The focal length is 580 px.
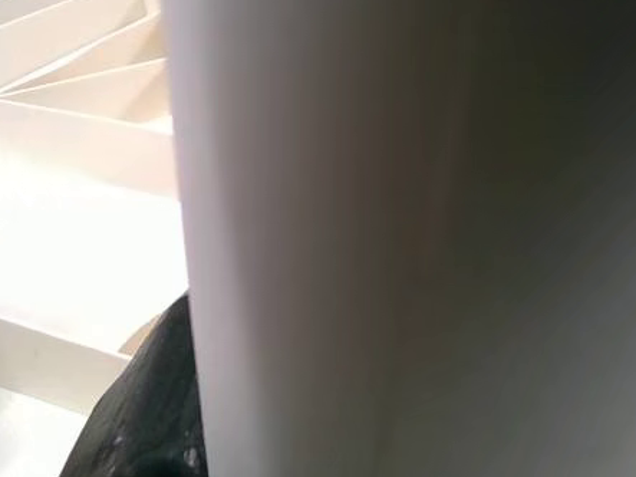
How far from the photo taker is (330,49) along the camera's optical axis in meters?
0.047

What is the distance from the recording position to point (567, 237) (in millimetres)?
50

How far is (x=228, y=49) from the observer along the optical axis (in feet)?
0.164

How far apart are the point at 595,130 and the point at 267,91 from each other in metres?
0.027

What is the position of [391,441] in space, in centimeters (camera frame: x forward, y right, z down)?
(6.3, 0.8, 2.2)

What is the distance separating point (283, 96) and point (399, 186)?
0.013 meters

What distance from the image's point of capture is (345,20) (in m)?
0.046

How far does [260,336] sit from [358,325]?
0.011 m

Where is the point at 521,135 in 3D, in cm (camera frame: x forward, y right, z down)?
(4.7, 1.6, -0.8)

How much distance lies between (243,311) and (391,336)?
1.6cm

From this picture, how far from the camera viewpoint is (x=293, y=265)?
0.057 m

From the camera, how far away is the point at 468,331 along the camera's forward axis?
0.182 feet

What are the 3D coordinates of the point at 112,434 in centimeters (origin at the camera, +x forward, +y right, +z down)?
(6.3, -2.2, 2.1)

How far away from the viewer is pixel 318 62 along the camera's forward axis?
0.157 ft

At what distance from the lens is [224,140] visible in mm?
54

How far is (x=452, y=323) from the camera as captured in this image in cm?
5.5

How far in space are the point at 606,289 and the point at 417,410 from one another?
0.022 m
